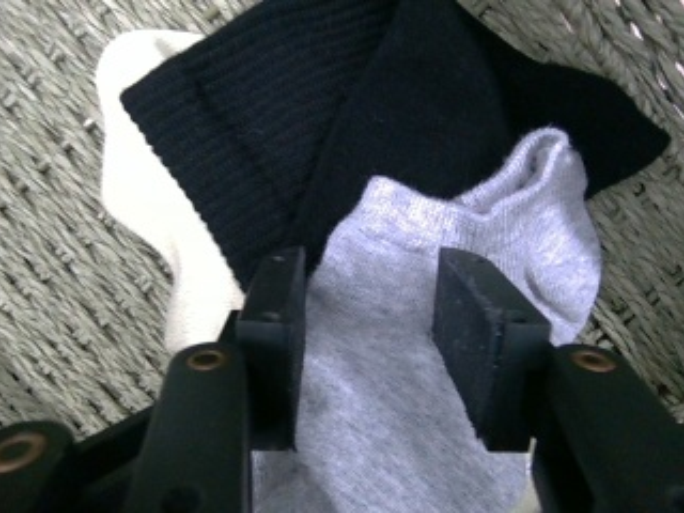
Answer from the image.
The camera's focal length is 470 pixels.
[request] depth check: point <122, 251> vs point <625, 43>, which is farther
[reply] point <122, 251>
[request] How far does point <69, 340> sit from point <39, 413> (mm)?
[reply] about 29 mm
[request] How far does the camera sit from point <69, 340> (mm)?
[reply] about 153 mm
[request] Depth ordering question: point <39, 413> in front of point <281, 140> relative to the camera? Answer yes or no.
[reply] no
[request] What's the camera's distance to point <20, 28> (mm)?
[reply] about 139 mm
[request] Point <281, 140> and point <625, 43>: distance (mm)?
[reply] about 96 mm
